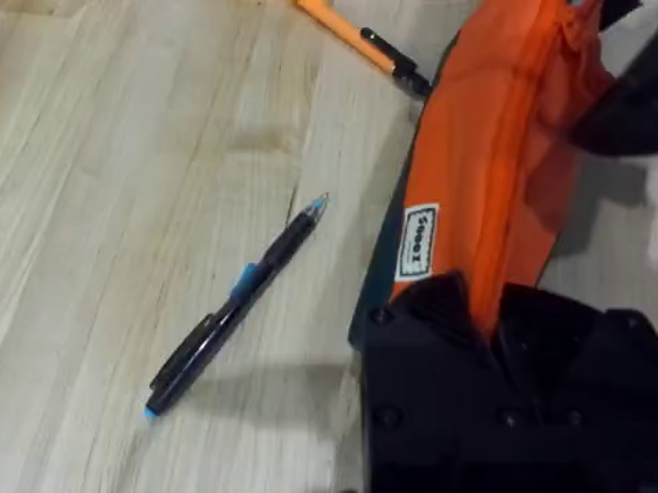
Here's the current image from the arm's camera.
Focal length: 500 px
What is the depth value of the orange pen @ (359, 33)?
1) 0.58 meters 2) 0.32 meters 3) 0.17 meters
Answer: 2) 0.32 meters
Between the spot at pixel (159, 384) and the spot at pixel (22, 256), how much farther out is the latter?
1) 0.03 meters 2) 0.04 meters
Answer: 2) 0.04 meters
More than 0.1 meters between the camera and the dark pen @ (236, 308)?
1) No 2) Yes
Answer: 2) Yes
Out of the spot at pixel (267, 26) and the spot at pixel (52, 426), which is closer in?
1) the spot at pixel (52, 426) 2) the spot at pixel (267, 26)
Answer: 1) the spot at pixel (52, 426)
